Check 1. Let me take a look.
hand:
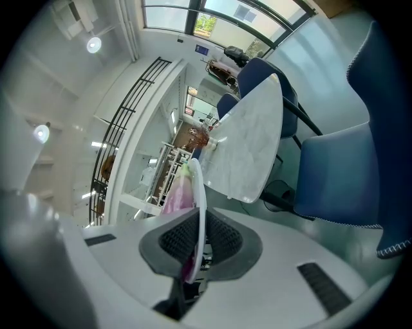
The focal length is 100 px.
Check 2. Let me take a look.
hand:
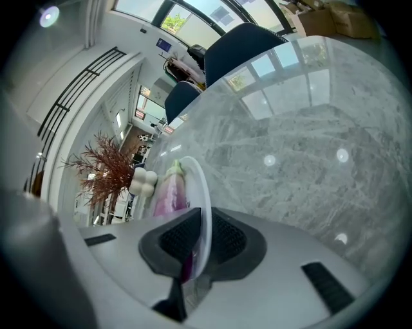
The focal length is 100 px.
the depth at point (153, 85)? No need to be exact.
2.7 m
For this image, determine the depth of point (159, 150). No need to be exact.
0.5 m
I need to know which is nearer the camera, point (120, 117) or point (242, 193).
point (242, 193)
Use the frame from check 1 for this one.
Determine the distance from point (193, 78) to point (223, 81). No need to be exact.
1.8 m
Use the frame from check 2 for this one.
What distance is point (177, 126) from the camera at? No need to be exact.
0.4 m
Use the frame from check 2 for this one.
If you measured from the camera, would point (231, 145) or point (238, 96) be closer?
point (231, 145)
